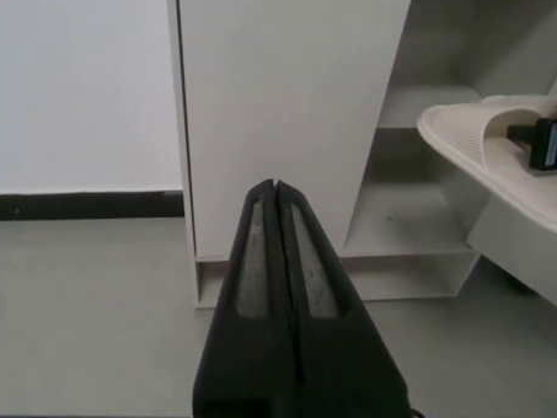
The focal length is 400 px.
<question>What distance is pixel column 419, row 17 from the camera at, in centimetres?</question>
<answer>About 54.2 centimetres from the camera.</answer>
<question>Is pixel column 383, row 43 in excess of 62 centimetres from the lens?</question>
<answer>no</answer>
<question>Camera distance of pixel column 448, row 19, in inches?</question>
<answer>Depth: 21.5 inches.</answer>
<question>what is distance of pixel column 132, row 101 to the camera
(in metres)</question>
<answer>Its depth is about 0.539 metres.</answer>
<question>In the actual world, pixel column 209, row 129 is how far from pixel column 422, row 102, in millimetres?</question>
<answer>About 270 millimetres, straight-line.</answer>
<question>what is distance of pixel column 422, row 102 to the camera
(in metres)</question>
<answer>I'd say 0.492 metres.</answer>
